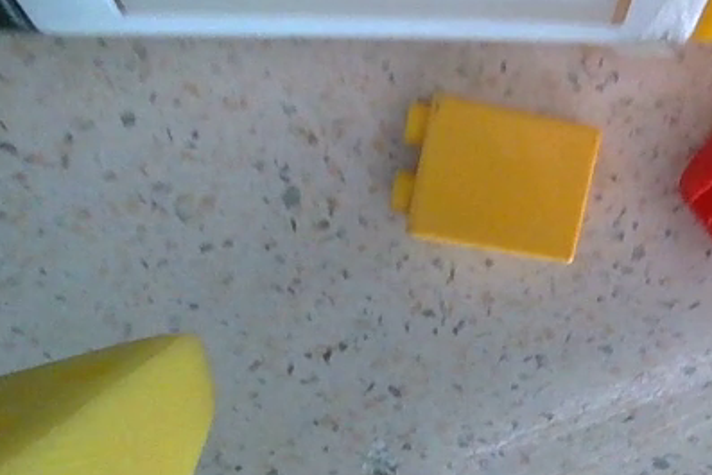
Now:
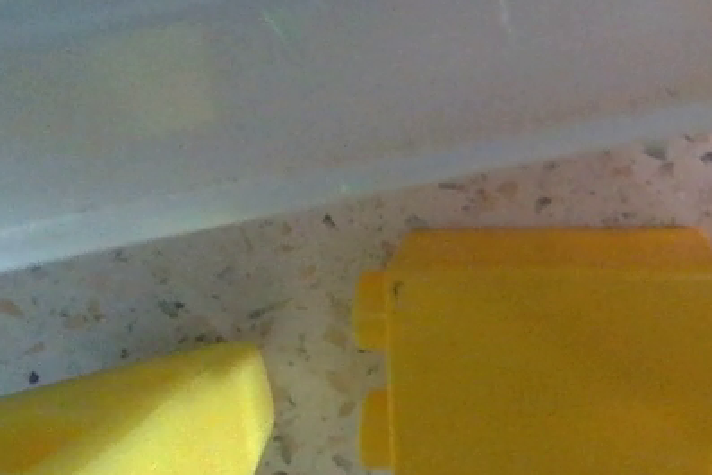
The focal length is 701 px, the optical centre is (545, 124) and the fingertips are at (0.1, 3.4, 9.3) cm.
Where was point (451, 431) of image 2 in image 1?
[447, 187]
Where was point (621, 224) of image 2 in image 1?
[546, 113]
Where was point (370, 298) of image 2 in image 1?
[417, 113]
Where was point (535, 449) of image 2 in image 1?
[489, 204]
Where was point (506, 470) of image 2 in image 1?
[472, 213]
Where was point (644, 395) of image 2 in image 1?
[548, 184]
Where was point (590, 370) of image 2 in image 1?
[524, 167]
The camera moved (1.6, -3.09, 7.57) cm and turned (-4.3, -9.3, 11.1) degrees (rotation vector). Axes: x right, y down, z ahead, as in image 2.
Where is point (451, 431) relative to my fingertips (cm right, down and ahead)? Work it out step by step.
Same point in image 1: (447, 187)
Lens distortion: small
With the camera's turn undone = (447, 187) rotated by (4.3, 9.3, -11.1) degrees = (570, 141)
Parallax in y = 141 - 431 = -290 px
Pixels from centre = 141 - 124 = 17 px
Depth = (focal length * move down - pixels from centre * move ahead) / parallax = (701 * (-3.09) - 17 * 7.57) / (-290) = (-2166.09 - 128.69) / (-290) = -2294.78 / (-290) = 7.9 cm
Right of the camera = (x - centre x) * depth / focal length = (451 - 545) * 7.9 / 701 = -1.1 cm
Down from the camera = (y - centre y) * depth / focal length = (431 - 124) * 7.9 / 701 = 3.5 cm
Offset = (right, down, depth) - fingertips = (-1.1, 3.5, 7.9) - (0.1, 3.4, 9.3) = (-1.2, 0.1, -1.4) cm
Would the fingertips close on that exact spot? yes
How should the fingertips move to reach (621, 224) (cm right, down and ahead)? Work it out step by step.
Same point in image 1: (546, 113)
Lens distortion: small
With the camera's turn undone = (546, 113) rotated by (4.3, 9.3, -11.1) degrees = (653, 49)
Parallax in y = 49 - 224 = -175 px
Pixels from centre = 49 - 124 = -75 px
Depth = (focal length * move down - pixels from centre * move ahead) / parallax = (701 * (-3.09) - (-75) * 7.57) / (-175) = (-2166.09 - (-567.75)) / (-175) = -1598.34 / (-175) = 9.1 cm
Right of the camera = (x - centre x) * depth / focal length = (621 - 545) * 9.1 / 701 = 1.0 cm
Down from the camera = (y - centre y) * depth / focal length = (224 - 124) * 9.1 / 701 = 1.3 cm
Offset = (right, down, depth) - fingertips = (1.0, 1.3, 9.1) - (0.1, 3.4, 9.3) = (0.9, -2.1, -0.2) cm
Would the fingertips close on that exact spot? no
